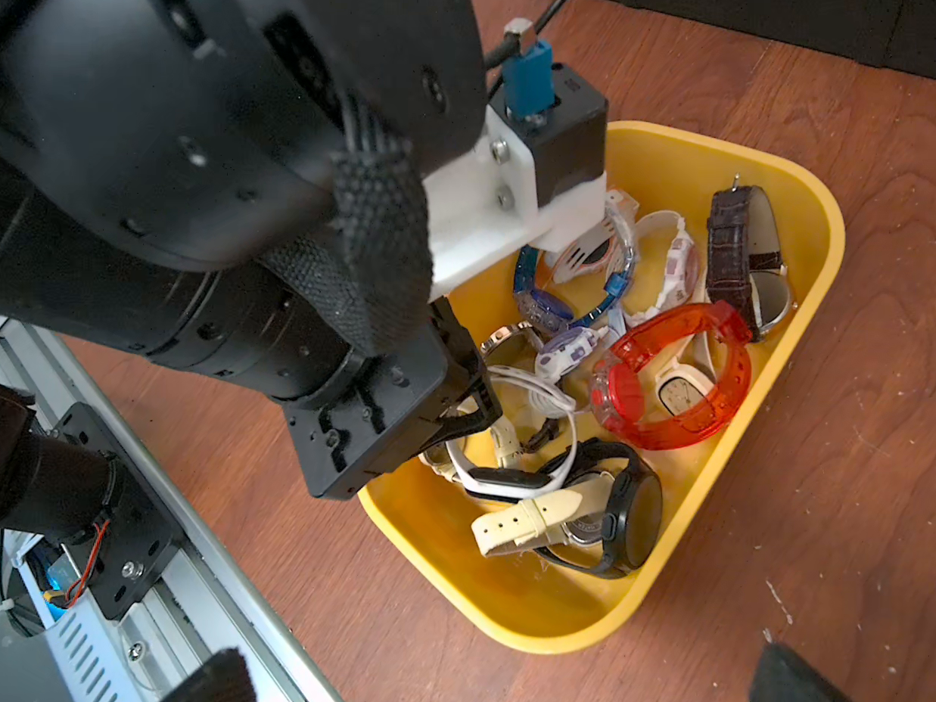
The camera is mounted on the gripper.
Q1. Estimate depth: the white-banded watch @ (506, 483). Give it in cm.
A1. 25.6

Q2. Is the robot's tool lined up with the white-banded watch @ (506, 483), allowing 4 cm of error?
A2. Nope

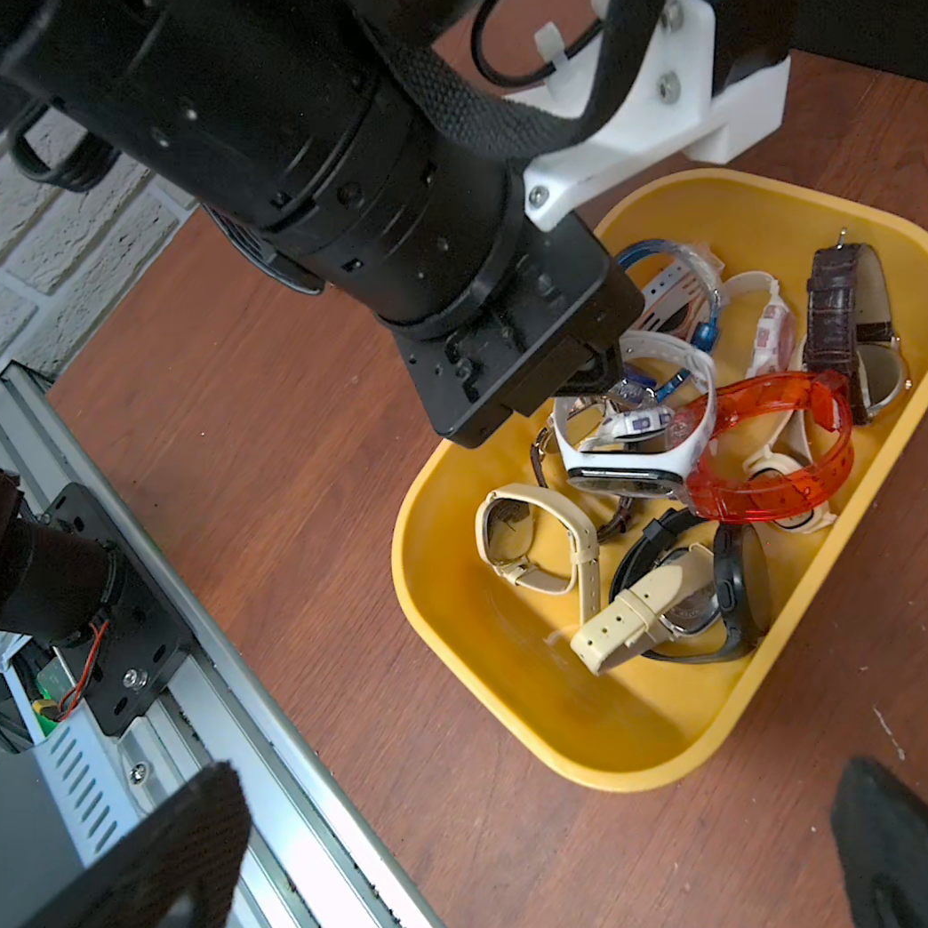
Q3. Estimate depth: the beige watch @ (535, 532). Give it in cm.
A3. 31.9

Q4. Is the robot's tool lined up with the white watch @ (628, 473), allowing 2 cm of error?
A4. Nope

